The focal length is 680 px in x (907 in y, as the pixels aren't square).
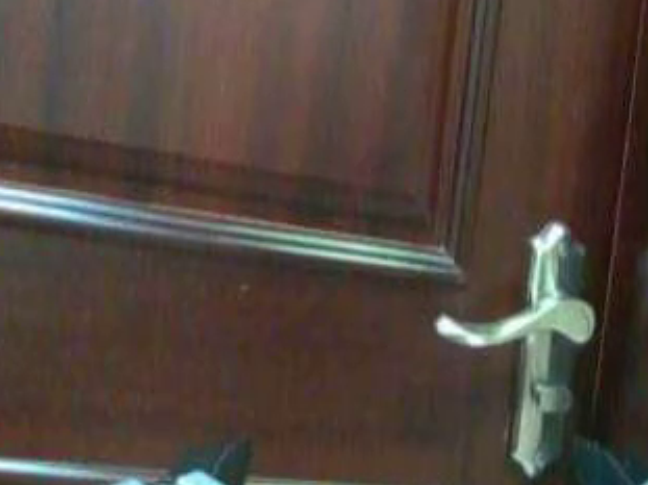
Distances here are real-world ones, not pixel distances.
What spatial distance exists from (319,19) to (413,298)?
175 millimetres

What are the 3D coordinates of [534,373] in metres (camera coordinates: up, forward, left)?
(-0.078, 0.535, -0.169)

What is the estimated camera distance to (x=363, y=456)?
1.781ft

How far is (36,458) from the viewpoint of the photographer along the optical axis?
515 millimetres

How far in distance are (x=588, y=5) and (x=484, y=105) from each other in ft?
0.340

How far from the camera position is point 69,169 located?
49.7 centimetres

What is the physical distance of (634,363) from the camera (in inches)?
19.90

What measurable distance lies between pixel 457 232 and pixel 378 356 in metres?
0.096

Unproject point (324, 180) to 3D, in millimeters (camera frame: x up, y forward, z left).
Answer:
(36, 519, -2)

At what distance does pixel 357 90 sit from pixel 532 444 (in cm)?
25.6

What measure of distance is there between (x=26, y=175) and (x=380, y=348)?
0.272 m

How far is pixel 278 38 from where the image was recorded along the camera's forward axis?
504 mm

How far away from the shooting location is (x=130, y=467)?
0.522m

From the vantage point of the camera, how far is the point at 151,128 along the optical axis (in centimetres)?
50.1

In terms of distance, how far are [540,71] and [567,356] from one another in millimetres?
171

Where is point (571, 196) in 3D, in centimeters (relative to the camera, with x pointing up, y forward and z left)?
(2.8, 53.7, -20.2)

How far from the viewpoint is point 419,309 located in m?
0.534

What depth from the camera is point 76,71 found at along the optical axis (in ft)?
1.611
